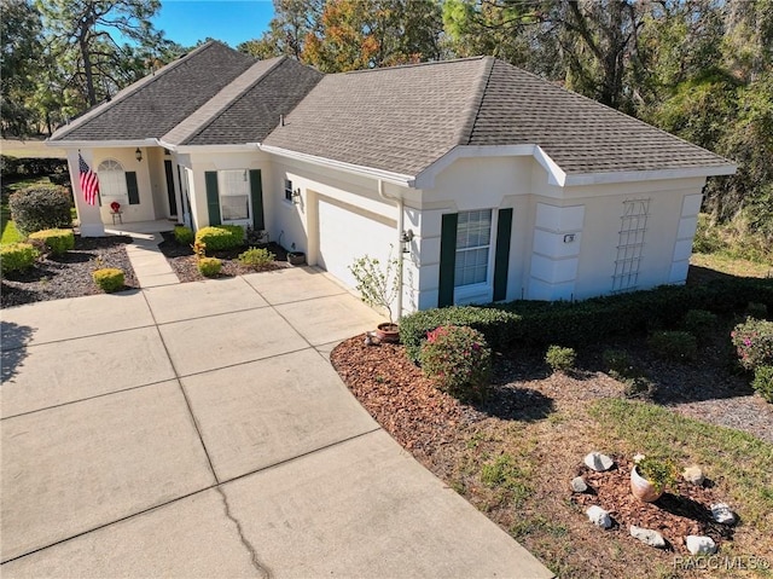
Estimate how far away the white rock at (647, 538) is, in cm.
503.5
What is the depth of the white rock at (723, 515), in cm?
533.6
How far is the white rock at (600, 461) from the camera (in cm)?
605.1
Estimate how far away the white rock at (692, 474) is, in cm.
587.5
